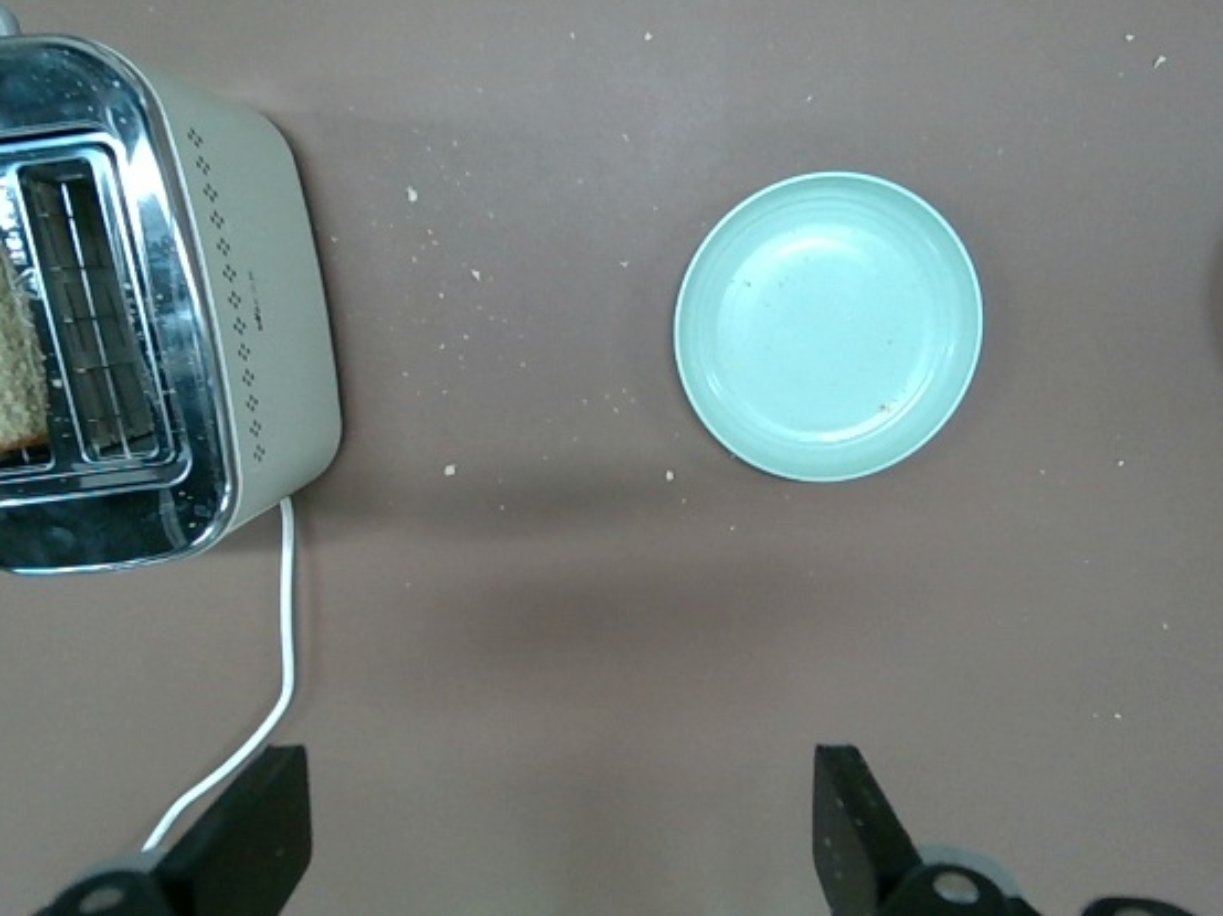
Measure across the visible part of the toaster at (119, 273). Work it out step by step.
Physical span ≈ 24.0 cm
Edge pixels: (101, 44), (142, 563)
Span in pixels = sqrt((142 - 101)^2 + (563 - 44)^2) = 521 px
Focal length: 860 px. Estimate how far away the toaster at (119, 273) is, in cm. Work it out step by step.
Depth = focal length * physical span / span in pixels = 860 * 24.0 / 521 = 39.6 cm
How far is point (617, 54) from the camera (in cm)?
54.0
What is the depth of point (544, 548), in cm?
60.4
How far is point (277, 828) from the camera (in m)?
0.136
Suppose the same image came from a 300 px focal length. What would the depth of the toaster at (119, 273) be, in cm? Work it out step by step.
Depth = focal length * physical span / span in pixels = 300 * 24.0 / 521 = 13.8 cm
